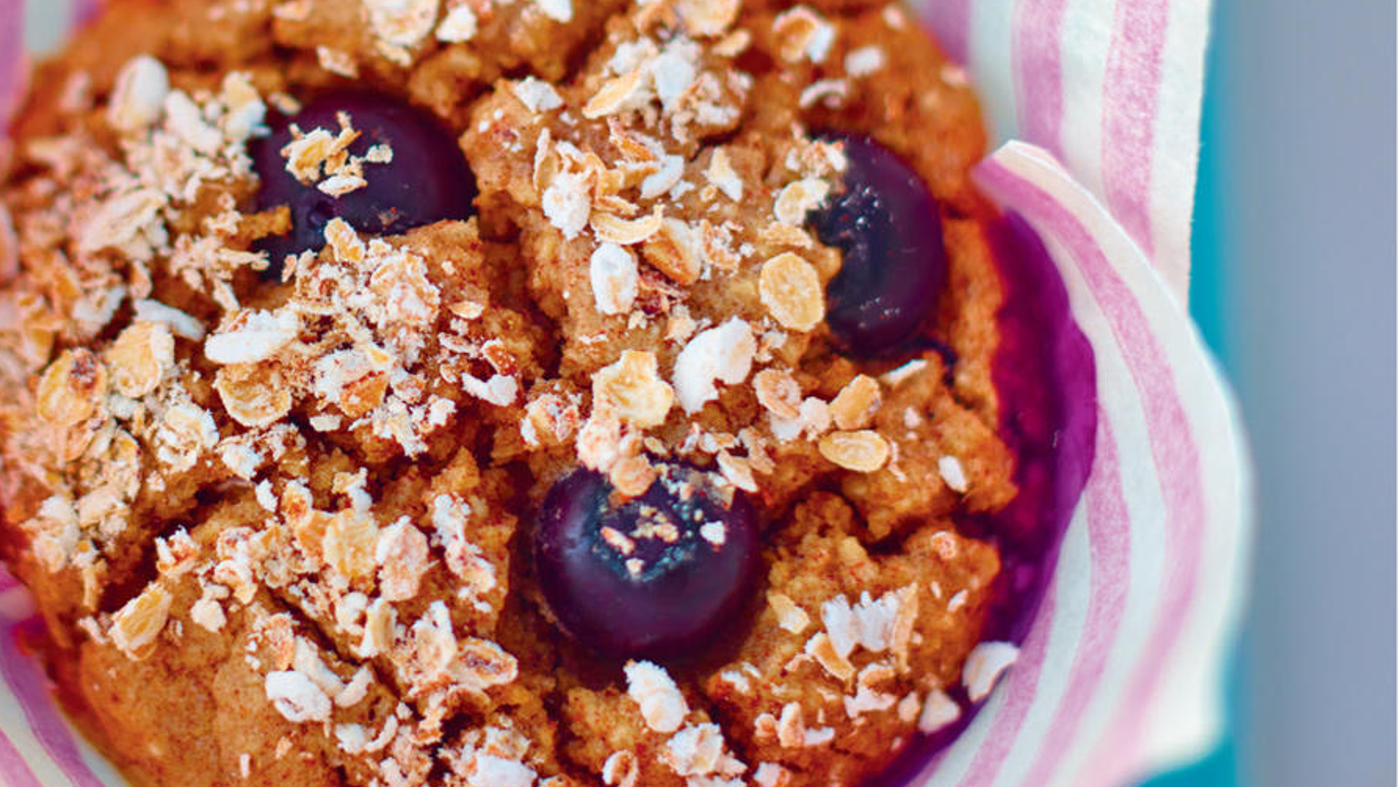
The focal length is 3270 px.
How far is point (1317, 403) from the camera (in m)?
0.227
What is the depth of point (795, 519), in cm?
19.2
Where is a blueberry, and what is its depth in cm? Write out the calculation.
Location: (646, 563)
Edges: (530, 551), (756, 574)
Apparent size = sqrt((756 - 530)**2 + (574 - 551)**2) = 227 px
True size ~ 1.3 cm
Depth = focal length * true size / apparent size = 3270 * 1.3 / 227 = 18.7 cm
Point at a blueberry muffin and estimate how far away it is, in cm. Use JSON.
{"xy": [511, 388], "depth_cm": 19.0}
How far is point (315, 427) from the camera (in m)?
0.191
